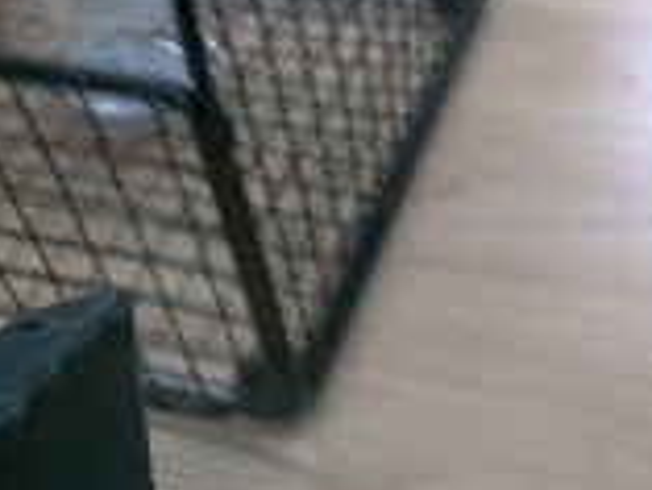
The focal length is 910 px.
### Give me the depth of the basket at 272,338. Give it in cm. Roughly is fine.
Around 19 cm.

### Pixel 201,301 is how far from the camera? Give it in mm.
Roughly 247 mm.

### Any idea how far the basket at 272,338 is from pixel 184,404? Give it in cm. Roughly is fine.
Close to 4 cm.

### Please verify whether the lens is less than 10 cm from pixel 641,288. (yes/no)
no

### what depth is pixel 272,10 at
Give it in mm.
Approximately 346 mm.

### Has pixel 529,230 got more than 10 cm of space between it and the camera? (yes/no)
yes

